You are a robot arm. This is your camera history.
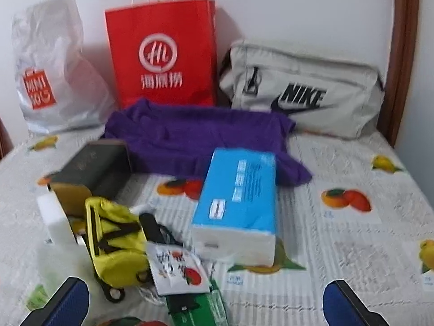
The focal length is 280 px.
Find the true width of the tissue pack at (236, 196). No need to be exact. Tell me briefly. 0.08 meters, roughly.
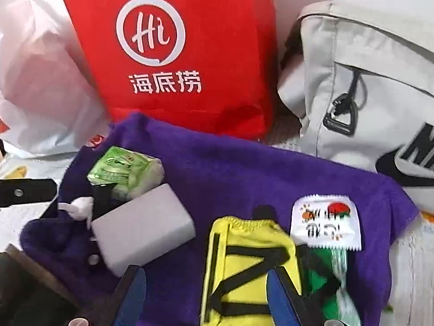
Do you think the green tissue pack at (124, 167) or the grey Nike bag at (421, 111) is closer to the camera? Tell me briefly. The grey Nike bag.
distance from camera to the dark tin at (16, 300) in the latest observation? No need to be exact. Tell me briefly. It's roughly 0.17 meters from the lens.
